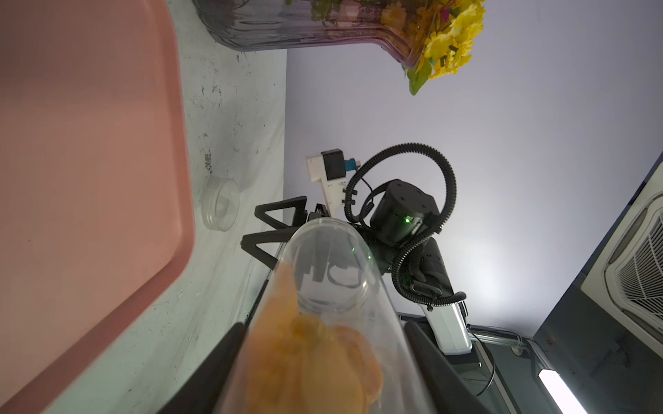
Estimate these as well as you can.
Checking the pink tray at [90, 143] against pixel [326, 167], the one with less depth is the pink tray at [90, 143].
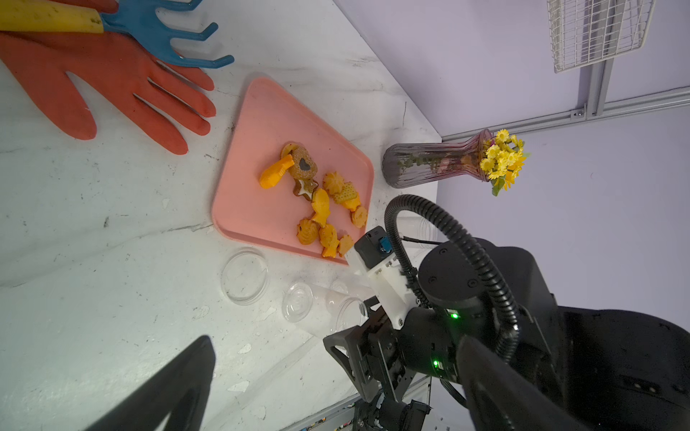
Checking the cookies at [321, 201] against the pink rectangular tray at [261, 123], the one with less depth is the pink rectangular tray.
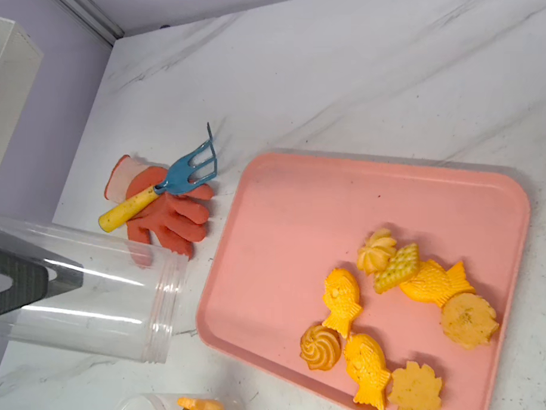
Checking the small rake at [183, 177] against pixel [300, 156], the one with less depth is pixel [300, 156].
